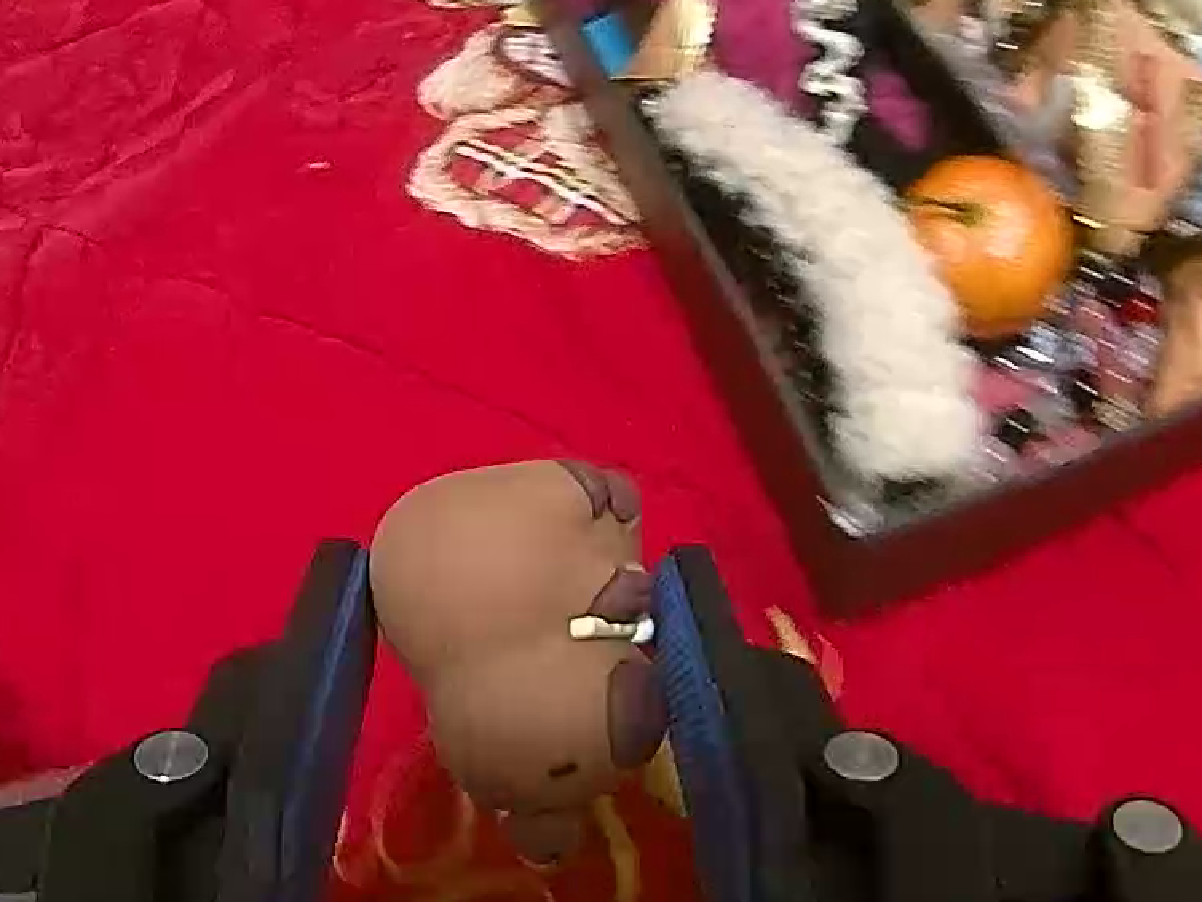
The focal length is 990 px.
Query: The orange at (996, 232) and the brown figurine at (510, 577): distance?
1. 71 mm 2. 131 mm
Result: 2. 131 mm
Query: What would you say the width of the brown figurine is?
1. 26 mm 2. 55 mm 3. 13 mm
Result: 1. 26 mm
